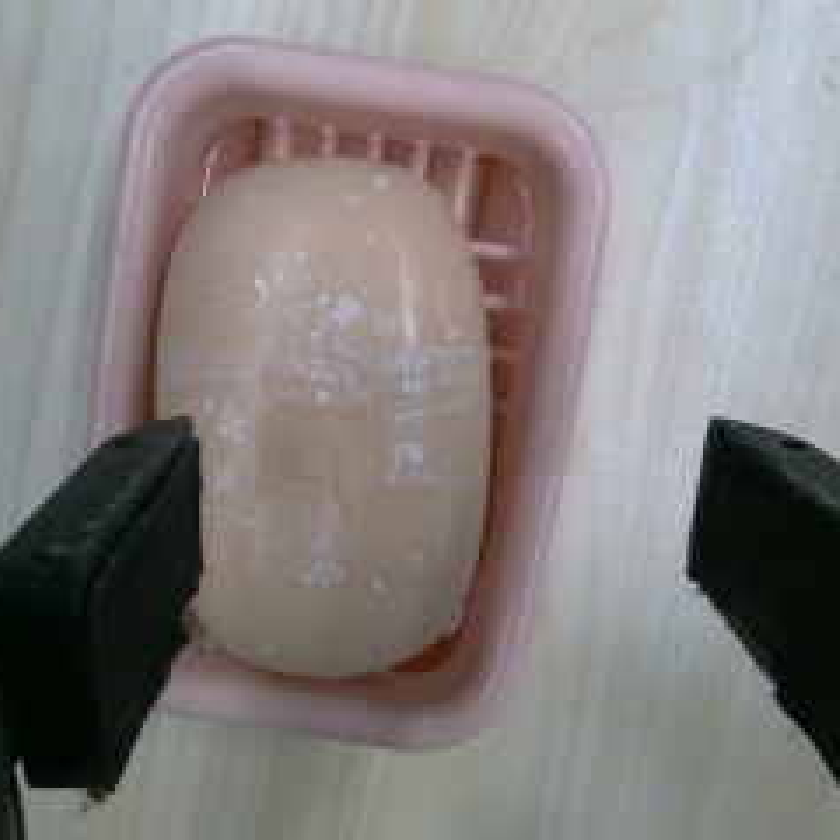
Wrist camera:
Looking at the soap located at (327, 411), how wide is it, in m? 0.055 m
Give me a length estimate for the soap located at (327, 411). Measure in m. 0.086 m
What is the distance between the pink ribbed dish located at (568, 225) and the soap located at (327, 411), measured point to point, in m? 0.051 m
